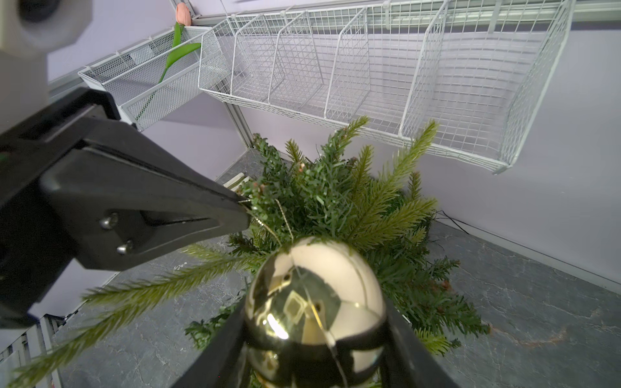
Q: whether the surface at (395,64) is farther from the viewer than the surface at (508,60)
[A] No [B] Yes
A: B
Q: What's the distance to the surface at (516,36) from the camera position?
[A] 47 centimetres [B] 91 centimetres [C] 13 centimetres [D] 25 centimetres
A: D
Q: Checking: how far is the surface at (95,225) from my camera right now?
[A] 1 centimetre [B] 5 centimetres [C] 9 centimetres [D] 3 centimetres
A: C
Q: Determine whether the surface at (355,18) is positioned at a distance of less than 39 centimetres from the camera.
[A] Yes [B] No
A: A
Q: how far away is the surface at (515,18) from the camera in this shot
[A] 51 centimetres [B] 108 centimetres [C] 24 centimetres [D] 233 centimetres
A: C
Q: What depth would a depth sensor at the camera report for the surface at (147,20)?
[A] 29 centimetres [B] 53 centimetres [C] 98 centimetres [D] 16 centimetres
A: B
